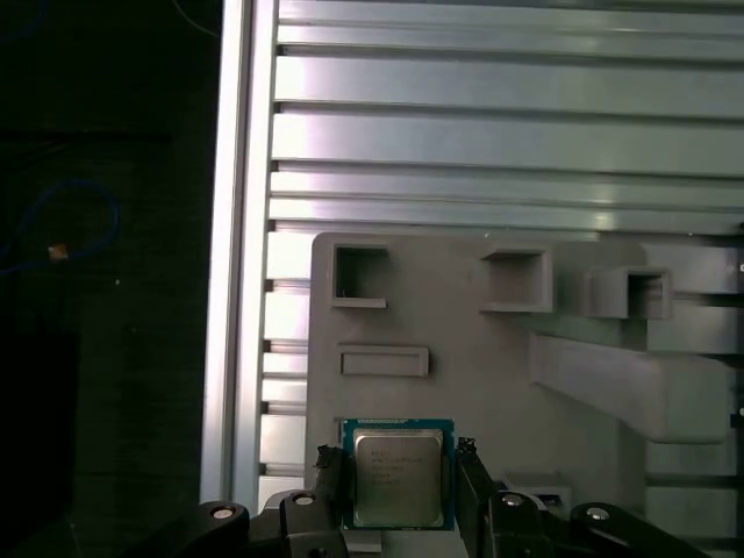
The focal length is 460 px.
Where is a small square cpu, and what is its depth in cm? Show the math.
Pixel: (403, 471)
Edge pixels: (398, 420), (398, 528)
Size in pixels = 528 - 420 = 108 px
Real size: about 3.4 cm
Distance = focal length * real size / size in pixels = 460 * 3.4 / 108 = 14.5 cm
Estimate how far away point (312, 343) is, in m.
0.294
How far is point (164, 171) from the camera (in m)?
1.159
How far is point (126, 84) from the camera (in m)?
1.167
